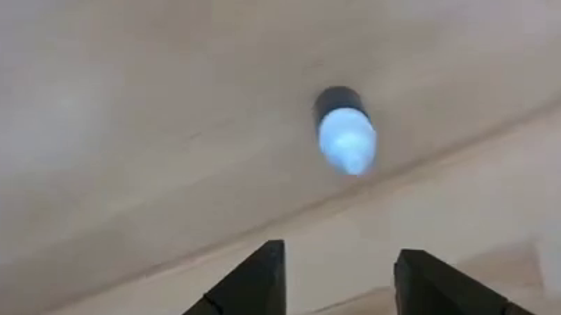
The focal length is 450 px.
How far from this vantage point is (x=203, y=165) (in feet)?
0.60

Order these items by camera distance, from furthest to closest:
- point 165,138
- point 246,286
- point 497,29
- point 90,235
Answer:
point 90,235 > point 165,138 > point 497,29 > point 246,286

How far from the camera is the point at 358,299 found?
0.696 feet

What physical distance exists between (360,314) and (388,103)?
0.11m

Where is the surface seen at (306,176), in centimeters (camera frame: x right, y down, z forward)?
(1.1, 0.8, 18.4)

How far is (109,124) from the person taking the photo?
0.579ft

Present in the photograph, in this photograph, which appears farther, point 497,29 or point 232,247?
point 232,247

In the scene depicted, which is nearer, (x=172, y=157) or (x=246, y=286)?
(x=246, y=286)

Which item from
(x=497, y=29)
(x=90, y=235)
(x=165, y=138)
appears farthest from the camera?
(x=90, y=235)

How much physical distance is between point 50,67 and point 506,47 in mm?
164

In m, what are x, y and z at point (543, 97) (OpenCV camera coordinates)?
(0.101, -0.023, 0.167)

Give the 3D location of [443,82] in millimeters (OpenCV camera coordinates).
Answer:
(61, -28, 166)

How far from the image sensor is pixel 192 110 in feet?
0.57

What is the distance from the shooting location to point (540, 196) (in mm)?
186

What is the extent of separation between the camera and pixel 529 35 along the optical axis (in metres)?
0.16

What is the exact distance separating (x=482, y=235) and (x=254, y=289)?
0.15 m

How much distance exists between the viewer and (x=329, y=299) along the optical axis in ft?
0.70

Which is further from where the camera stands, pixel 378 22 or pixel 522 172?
pixel 522 172

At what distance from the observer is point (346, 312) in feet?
0.71

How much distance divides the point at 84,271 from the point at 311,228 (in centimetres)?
10.7

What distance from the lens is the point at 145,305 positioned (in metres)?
0.22

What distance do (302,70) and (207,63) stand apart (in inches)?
1.34
